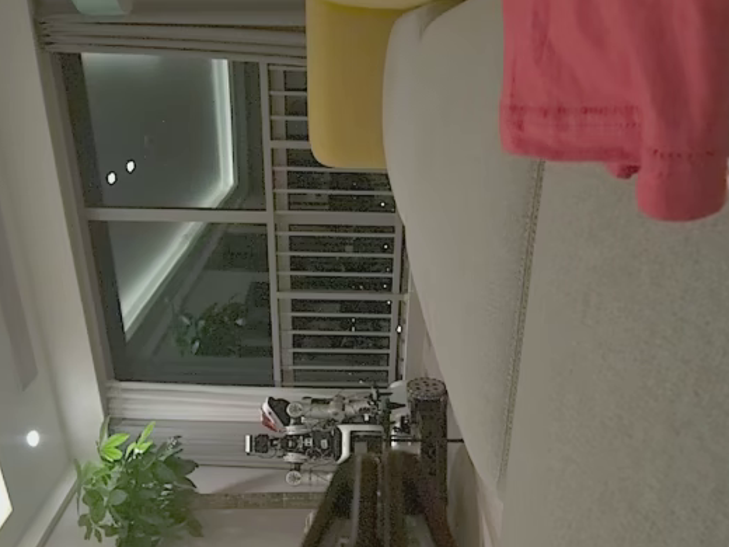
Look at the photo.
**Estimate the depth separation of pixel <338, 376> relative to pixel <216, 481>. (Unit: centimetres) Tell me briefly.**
Something like 62 cm.

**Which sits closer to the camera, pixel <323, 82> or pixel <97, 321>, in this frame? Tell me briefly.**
Pixel <323, 82> is in front.

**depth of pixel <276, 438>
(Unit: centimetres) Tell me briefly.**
About 326 cm from the camera.

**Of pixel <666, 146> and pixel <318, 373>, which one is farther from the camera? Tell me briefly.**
That would be pixel <318, 373>.

